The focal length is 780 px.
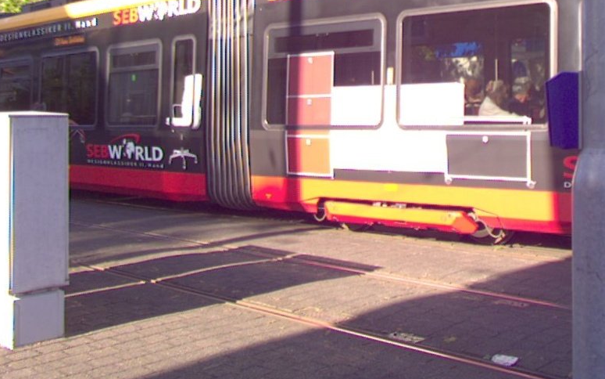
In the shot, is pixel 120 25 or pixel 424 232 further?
pixel 120 25

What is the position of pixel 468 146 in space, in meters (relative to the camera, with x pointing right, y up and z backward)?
(1.69, 0.42, -7.78)

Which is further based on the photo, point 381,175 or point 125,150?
point 125,150

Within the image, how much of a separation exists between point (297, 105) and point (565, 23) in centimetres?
352

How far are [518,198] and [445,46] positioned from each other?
170 centimetres

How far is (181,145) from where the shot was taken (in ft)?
35.9

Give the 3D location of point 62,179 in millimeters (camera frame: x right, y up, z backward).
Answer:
(-1491, 74, -5141)

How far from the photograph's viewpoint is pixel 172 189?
442 inches

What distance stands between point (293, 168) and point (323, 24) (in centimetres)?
171

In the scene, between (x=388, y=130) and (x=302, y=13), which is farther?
(x=302, y=13)

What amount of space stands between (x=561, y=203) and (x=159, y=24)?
21.9ft

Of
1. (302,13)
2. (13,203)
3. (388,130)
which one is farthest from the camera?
(302,13)

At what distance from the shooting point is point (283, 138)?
31.0 ft

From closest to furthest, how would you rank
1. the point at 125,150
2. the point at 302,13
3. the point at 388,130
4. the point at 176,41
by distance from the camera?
the point at 388,130
the point at 302,13
the point at 176,41
the point at 125,150

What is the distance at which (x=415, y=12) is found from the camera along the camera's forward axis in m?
8.14

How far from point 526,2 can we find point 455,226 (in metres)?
2.32

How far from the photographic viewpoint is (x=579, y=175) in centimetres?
701

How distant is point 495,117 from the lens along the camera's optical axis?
7.53m

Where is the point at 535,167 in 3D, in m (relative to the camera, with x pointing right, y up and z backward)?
(2.24, 0.20, -7.30)

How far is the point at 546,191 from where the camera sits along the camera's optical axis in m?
7.29

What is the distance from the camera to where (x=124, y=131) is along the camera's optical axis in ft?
38.7

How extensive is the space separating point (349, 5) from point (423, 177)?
85.0 inches

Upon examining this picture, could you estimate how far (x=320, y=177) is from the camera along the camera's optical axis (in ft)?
30.2
